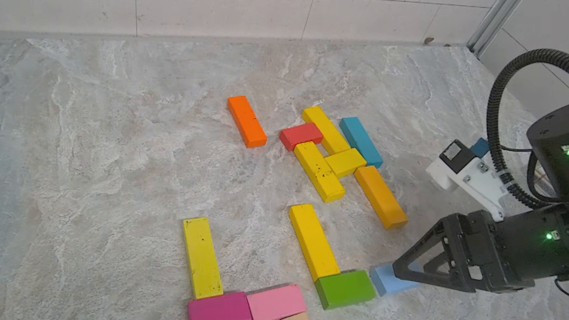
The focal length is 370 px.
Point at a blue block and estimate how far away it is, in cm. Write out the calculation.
Location: (353, 129)
Edge pixels: (346, 118), (375, 167)
Apparent size = √((375 - 346)² + (167 - 118)²) = 57 px
Physical size ≈ 8.8 cm
Depth = focal length × physical size / apparent size = 370 × 8.8 / 57 = 57.1 cm
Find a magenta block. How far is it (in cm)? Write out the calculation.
Location: (216, 313)
Edge pixels: (189, 319), (248, 306)
Apparent size = √((248 - 189)² + (319 - 306)²) = 60 px
Physical size ≈ 5.9 cm
Depth = focal length × physical size / apparent size = 370 × 5.9 / 60 = 36.4 cm
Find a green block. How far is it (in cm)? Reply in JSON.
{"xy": [349, 287], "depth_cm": 40.1}
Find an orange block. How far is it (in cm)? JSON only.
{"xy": [253, 135], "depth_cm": 51.3}
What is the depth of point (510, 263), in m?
0.336
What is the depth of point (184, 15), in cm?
63.3
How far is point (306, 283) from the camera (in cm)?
40.7
